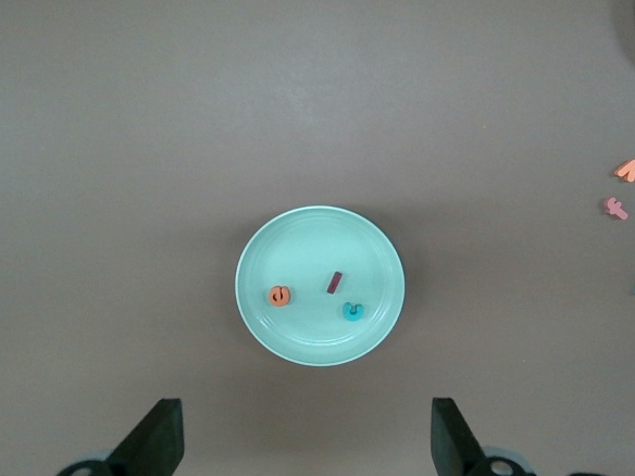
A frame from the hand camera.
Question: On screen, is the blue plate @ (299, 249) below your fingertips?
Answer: no

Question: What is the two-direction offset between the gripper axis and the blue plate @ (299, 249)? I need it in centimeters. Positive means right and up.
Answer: -3.2, 3.1

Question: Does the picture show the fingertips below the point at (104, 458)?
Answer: no

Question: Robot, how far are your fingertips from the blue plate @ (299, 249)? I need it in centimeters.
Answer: 34.4

